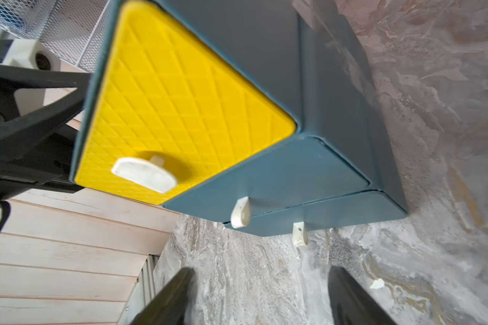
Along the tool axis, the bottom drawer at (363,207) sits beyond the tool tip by 6.7 cm.
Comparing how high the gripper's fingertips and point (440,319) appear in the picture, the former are higher.
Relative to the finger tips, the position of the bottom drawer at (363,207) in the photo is higher.
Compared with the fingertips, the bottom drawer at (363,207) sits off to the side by 7.8 cm right.
